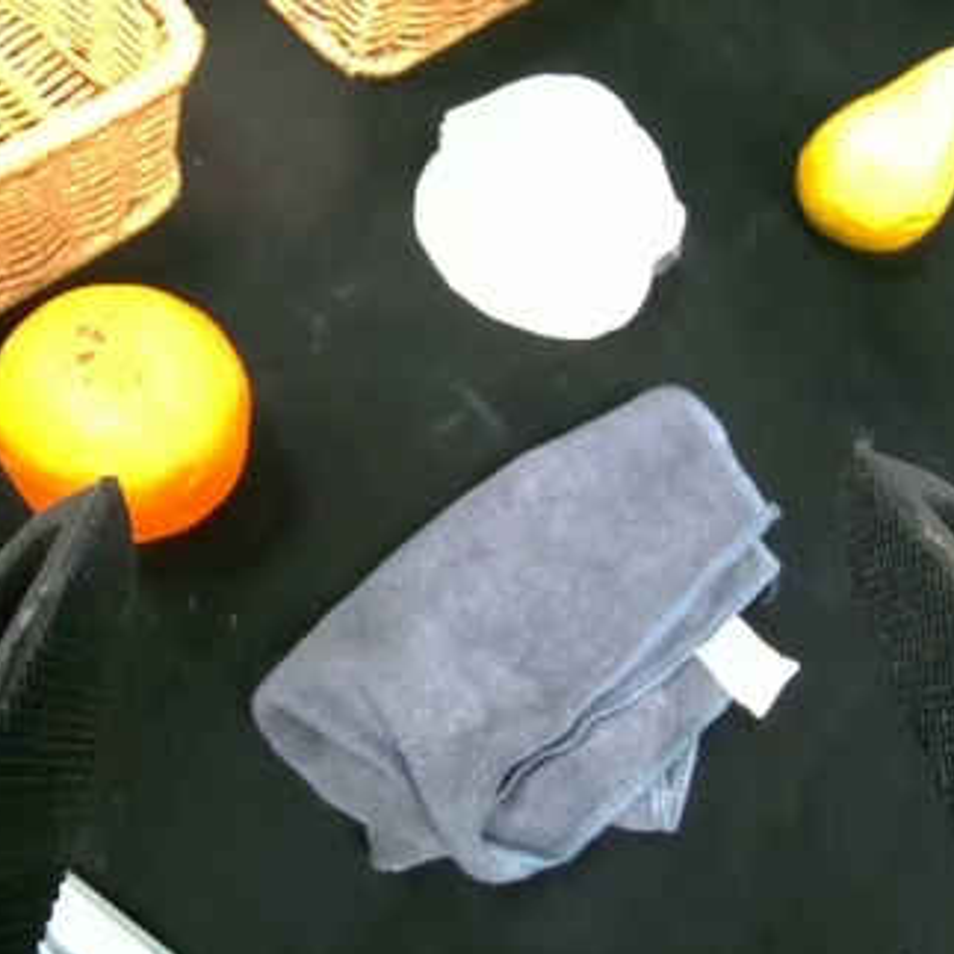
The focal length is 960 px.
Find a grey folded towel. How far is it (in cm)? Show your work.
Position in the image: (533, 666)
Endpoints: (438, 518), (684, 805)
Span in pixels = sqrt((684 - 438)**2 + (805 - 518)**2) = 378 px
True span ~ 11.9 cm
Depth = focal length * true span / span in pixels = 960 * 11.9 / 378 = 30.2 cm
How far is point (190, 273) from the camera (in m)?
0.334
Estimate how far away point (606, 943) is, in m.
0.287
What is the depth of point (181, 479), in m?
0.253
